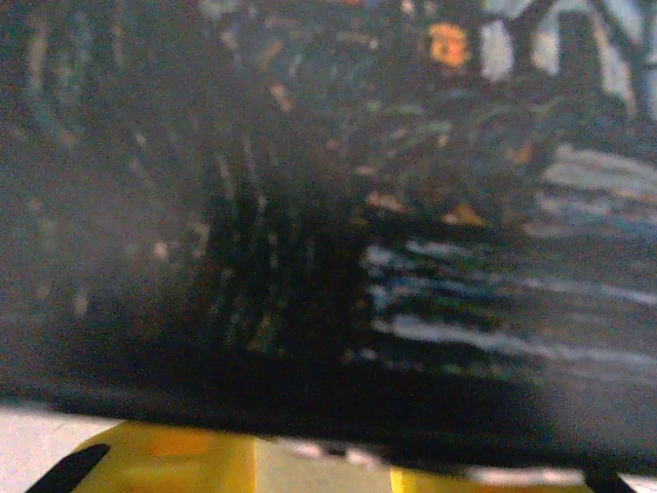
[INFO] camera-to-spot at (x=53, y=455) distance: 3.8 inches
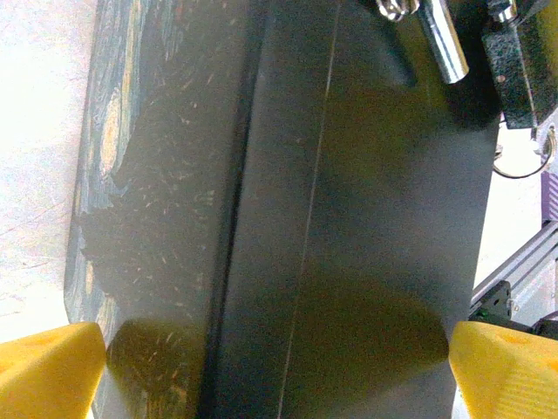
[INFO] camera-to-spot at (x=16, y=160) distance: 6.9 inches
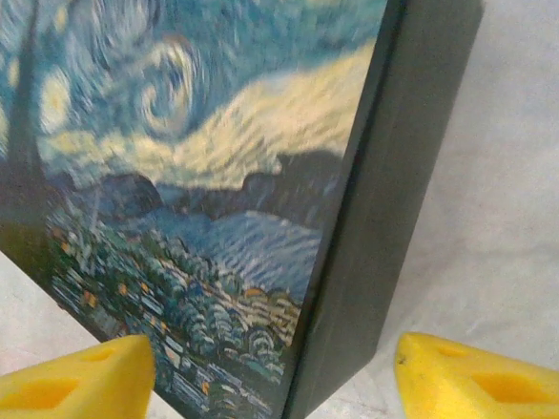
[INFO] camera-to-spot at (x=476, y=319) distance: 5.9 inches
